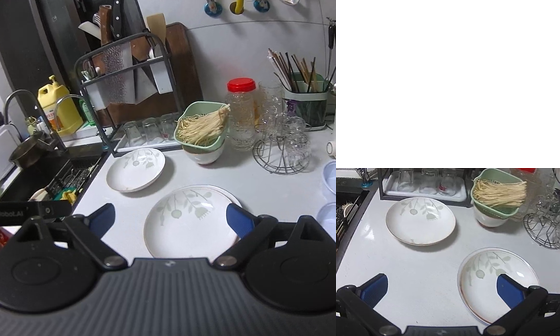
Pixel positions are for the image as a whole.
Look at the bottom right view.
### Looking at the single matching plate at [420, 222], how wide is it?
1. 3.3 inches
2. 7.3 inches
3. 1.5 inches
2

### Could you work out the distance between the single matching plate at [420, 222] and the bowl at [491, 220]?
1. 4.5 inches
2. 2.7 inches
3. 7.7 inches
4. 13.1 inches
3

### Estimate how far from the lens the bowl at [491, 220] is.
1. 19.0 inches
2. 9.3 inches
1

